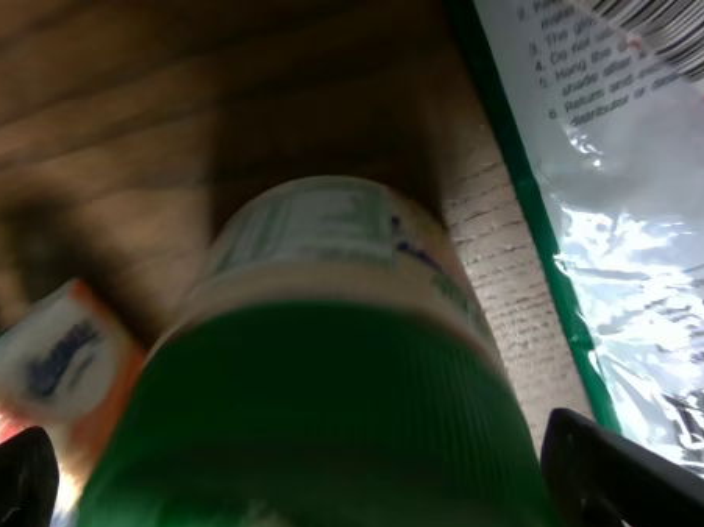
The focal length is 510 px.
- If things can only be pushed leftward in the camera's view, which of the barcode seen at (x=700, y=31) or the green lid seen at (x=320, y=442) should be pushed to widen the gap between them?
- The green lid.
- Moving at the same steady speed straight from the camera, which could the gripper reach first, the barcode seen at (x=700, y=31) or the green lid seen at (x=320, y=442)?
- The green lid.
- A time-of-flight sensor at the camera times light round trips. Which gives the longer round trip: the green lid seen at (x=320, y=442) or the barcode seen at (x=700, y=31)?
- The barcode.
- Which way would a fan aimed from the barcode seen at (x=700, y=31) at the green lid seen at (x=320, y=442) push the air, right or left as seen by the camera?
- Left.
